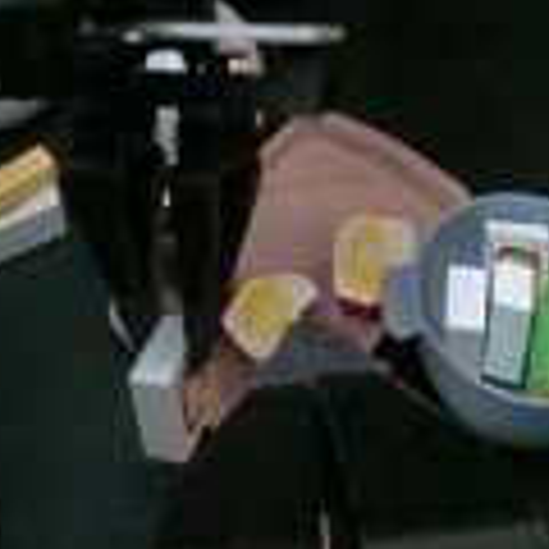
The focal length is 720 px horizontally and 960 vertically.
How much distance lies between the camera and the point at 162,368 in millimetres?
362

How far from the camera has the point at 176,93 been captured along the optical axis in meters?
0.276

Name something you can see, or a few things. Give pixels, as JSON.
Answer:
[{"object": "grey bowl", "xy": [546, 386]}, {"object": "yellow block", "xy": [6, 203]}, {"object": "pink board", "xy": [340, 176]}]

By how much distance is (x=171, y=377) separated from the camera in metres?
0.358

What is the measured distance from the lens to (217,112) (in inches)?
10.92

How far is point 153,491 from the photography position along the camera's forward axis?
16.85 inches
